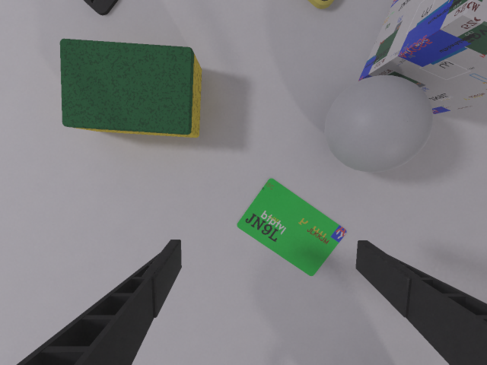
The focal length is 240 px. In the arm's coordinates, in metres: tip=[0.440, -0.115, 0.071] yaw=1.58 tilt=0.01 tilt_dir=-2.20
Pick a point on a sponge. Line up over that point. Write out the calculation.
Sponge: pixel (130, 88)
Going straight down, the gripper lands at: (259, 217)
Offset right in the picture: about -0.092 m
Offset up in the picture: about 0.100 m
Picture right, in the arm's axes = (cos(yaw), sin(yaw)) = (cos(1.58), sin(1.58)) = (-0.009, 1.000)
Picture up, in the arm's axes = (-sin(yaw), cos(yaw)) = (-1.000, -0.009)
Move = offset right * picture right + offset up * picture up = -0.092 * (-0.009, 1.000) + 0.100 * (-1.000, -0.009) = (-0.099, -0.093) m
New position = tip + move = (0.440, -0.115) + (-0.099, -0.093) = (0.341, -0.208) m
Distance to move = sqrt((-0.099)^2 + (-0.093)^2) = 0.136 m
Lined up before the move (within 0.02 m)? 0.136 >= 0.02, so no
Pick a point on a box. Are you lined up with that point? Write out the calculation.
Box: pixel (435, 50)
Going straight down, the gripper lands at: (259, 217)
Offset right in the picture: about 0.091 m
Offset up in the picture: about 0.113 m
Picture right, in the arm's axes = (cos(yaw), sin(yaw)) = (cos(1.58), sin(1.58)) = (-0.009, 1.000)
Picture up, in the arm's axes = (-sin(yaw), cos(yaw)) = (-1.000, -0.009)
Move = offset right * picture right + offset up * picture up = 0.091 * (-0.009, 1.000) + 0.113 * (-1.000, -0.009) = (-0.114, 0.090) m
New position = tip + move = (0.440, -0.115) + (-0.114, 0.090) = (0.326, -0.025) m
Distance to move = sqrt((-0.114)^2 + 0.090^2) = 0.145 m
Lined up (within 0.02 m)? 0.145 >= 0.02, so no
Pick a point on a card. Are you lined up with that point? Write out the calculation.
Card: pixel (291, 227)
Going straight down, the gripper lands at: (259, 217)
Offset right in the picture: about 0.029 m
Offset up in the picture: about -0.010 m
Picture right, in the arm's axes = (cos(yaw), sin(yaw)) = (cos(1.58), sin(1.58)) = (-0.009, 1.000)
Picture up, in the arm's axes = (-sin(yaw), cos(yaw)) = (-1.000, -0.009)
Move = offset right * picture right + offset up * picture up = 0.029 * (-0.009, 1.000) + (-0.010) * (-1.000, -0.009) = (0.010, 0.029) m
New position = tip + move = (0.440, -0.115) + (0.010, 0.029) = (0.450, -0.086) m
Distance to move = sqrt(0.010^2 + 0.029^2) = 0.031 m
Lined up (within 0.02 m)? 0.031 >= 0.02, so no
